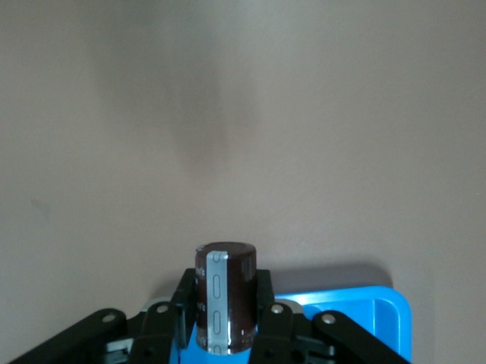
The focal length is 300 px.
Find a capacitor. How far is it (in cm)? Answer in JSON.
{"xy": [225, 265], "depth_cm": 12.7}
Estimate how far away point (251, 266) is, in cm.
13.5
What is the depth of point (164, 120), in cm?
28.1
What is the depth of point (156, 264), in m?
0.310
